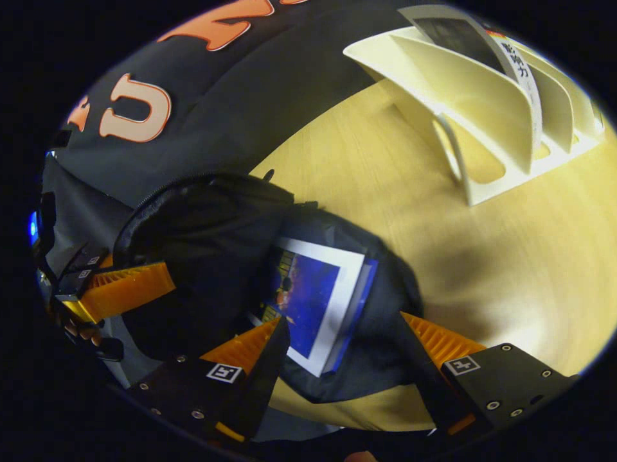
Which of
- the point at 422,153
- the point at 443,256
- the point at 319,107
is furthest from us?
the point at 319,107

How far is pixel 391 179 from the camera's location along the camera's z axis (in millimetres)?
268

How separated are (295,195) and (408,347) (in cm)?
38.4

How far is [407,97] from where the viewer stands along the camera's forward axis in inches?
5.23

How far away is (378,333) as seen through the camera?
177 millimetres

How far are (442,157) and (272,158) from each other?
1.725ft

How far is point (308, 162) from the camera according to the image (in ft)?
1.475

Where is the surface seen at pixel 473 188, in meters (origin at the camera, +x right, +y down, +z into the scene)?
(0.178, -0.055, 0.168)

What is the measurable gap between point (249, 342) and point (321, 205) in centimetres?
28.7

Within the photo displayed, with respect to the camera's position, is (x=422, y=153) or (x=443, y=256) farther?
(x=422, y=153)

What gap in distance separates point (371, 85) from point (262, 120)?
0.330 meters

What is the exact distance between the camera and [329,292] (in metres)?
0.217

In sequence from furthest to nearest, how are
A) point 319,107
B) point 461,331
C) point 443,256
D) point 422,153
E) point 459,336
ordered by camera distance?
point 319,107
point 422,153
point 443,256
point 461,331
point 459,336

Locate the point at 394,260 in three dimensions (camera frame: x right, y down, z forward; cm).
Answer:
(9.3, 3.6, 20.9)

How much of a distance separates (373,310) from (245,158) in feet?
2.175

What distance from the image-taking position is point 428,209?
21.1 centimetres

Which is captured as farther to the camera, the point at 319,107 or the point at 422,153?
the point at 319,107

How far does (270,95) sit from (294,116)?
0.112 meters

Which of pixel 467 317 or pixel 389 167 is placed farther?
pixel 389 167

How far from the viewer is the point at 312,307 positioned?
22.7 centimetres

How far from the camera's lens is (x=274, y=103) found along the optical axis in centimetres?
45.7

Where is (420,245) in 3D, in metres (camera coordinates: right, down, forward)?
(0.123, 0.018, 0.204)

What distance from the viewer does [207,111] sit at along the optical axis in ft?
1.405
